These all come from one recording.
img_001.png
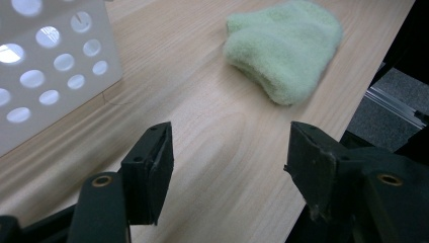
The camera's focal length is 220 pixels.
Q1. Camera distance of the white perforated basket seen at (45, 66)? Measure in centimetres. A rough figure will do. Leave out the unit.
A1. 10

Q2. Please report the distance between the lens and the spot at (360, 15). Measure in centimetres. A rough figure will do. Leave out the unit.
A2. 23

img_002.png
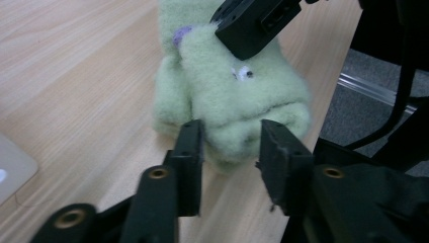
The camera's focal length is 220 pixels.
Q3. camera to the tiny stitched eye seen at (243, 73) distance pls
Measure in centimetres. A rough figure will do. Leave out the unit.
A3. 11

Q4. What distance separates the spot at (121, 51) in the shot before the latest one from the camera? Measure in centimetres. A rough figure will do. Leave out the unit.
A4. 16

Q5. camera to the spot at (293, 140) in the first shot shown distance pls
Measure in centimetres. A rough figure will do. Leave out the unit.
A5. 9

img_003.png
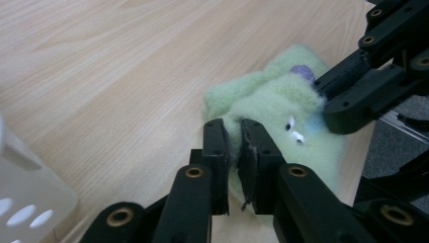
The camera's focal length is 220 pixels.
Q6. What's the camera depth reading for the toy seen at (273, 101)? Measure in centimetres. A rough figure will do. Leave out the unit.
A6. 10

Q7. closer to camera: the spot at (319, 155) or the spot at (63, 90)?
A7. spot at (319, 155)

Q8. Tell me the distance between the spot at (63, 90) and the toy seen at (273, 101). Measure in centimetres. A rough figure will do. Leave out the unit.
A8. 15

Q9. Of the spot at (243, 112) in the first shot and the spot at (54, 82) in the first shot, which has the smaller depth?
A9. spot at (54, 82) in the first shot

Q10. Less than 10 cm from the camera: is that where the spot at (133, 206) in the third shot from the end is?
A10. Yes

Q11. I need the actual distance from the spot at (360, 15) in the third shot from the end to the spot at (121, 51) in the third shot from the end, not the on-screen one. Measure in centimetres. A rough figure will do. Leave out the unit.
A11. 24

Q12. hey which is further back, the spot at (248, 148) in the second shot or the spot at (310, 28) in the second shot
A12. spot at (310, 28) in the second shot

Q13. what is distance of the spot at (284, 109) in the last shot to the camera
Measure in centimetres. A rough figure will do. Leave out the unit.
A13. 10

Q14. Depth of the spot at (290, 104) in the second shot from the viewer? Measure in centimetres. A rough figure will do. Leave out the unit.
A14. 12

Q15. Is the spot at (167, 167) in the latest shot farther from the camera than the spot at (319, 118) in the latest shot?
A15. Yes

